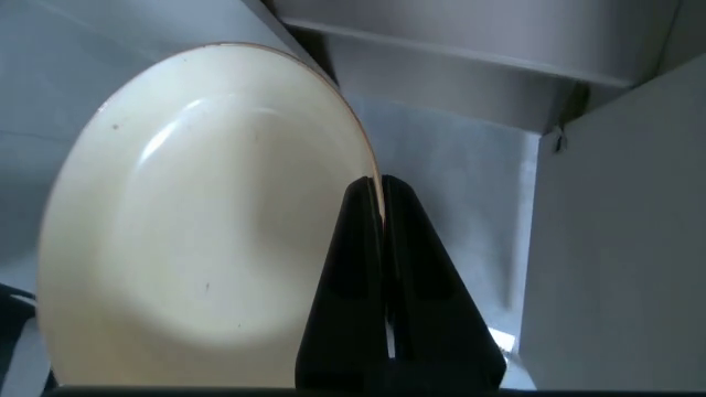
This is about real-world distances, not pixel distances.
how far the spot at pixel <438, 127> from the spot at pixel <160, 275>
Answer in a sentence.

The direct distance between the spot at pixel <438, 127> and the spot at pixel <160, 275> works out to 26.3 in.

how far the spot at pixel <234, 340> from the spot at pixel <624, 64>
Answer in a sentence.

The direct distance between the spot at pixel <234, 340> and the spot at pixel <624, 64> works out to 15.5 in.

how far the spot at pixel <509, 87> from the spot at pixel <243, 137>
Answer in a sentence.

The direct distance between the spot at pixel <509, 87> and the spot at pixel <243, 137> works out to 21.5 in.

distance camera the spot at pixel <509, 87>
Answer in a sentence.

The camera depth at the spot at pixel <509, 87> is 23.4 in.

Which one is closer to the lens, the spot at pixel <234, 340> or the spot at pixel <438, 127>, in this image? Answer in a sentence.

For the spot at pixel <234, 340> versus the spot at pixel <438, 127>, closer to the camera is the spot at pixel <234, 340>.

From the camera, how far is the spot at pixel <243, 137>? Answer in a sentence.

In camera coordinates, the spot at pixel <243, 137> has a depth of 6.7 in.

